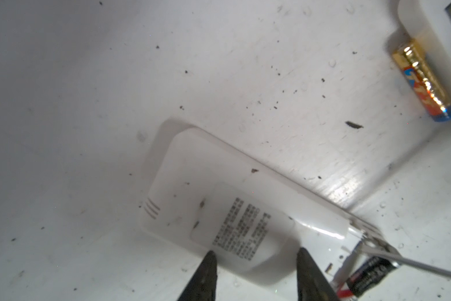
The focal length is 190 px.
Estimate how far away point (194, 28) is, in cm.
9.0
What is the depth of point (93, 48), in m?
0.091
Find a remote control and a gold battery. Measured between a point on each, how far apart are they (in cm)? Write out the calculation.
Remote control: pixel (219, 205), depth ≈ 9.0 cm
Gold battery: pixel (422, 85), depth ≈ 9.3 cm
Gap in the image plane ≈ 11.1 cm
Depth gap = 9.3 − 9.0 = 0.3 cm
Total distance = √(gap in the image plane² + depth gap²) = √(11.1² + 0.3²) = 11.1 cm
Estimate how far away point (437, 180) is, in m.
0.109
